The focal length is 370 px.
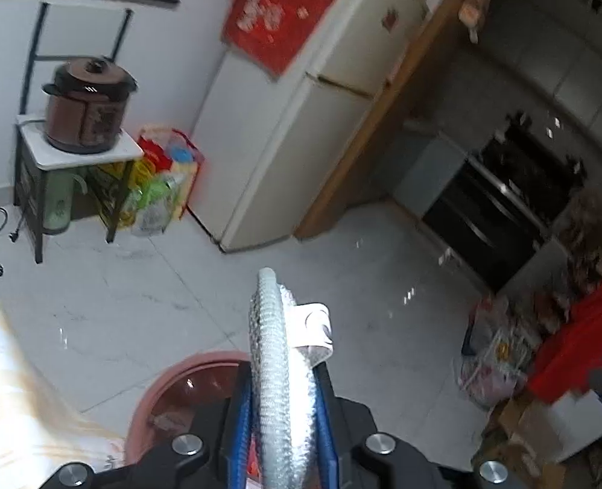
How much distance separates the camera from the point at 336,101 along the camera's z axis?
4.534ft

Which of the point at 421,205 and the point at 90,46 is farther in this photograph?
the point at 421,205

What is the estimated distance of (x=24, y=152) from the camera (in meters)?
1.049

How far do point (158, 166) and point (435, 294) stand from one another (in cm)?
188.1

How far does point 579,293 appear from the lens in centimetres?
182.0

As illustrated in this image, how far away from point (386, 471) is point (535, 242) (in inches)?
119.76

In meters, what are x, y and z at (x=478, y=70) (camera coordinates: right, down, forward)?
(1.602, -1.600, 2.822)

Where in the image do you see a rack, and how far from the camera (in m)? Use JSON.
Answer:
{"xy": [32, 139], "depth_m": 0.945}

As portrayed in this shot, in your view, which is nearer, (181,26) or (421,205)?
(181,26)

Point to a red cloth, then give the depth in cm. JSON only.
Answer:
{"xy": [595, 331], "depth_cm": 118.6}

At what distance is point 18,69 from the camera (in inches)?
35.66

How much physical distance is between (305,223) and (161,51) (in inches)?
44.09

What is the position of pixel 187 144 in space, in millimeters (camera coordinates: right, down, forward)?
(-520, -475, 1634)

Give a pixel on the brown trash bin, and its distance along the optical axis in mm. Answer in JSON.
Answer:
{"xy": [172, 398], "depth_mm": 374}

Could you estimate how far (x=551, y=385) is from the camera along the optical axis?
4.383ft

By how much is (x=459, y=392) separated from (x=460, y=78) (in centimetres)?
266.4

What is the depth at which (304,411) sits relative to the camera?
0.090 m

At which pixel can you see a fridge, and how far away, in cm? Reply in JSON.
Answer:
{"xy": [305, 102], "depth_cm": 126.1}

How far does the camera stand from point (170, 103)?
1.564 m

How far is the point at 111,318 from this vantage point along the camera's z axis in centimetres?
113.3

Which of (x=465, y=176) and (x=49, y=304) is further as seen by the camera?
(x=465, y=176)
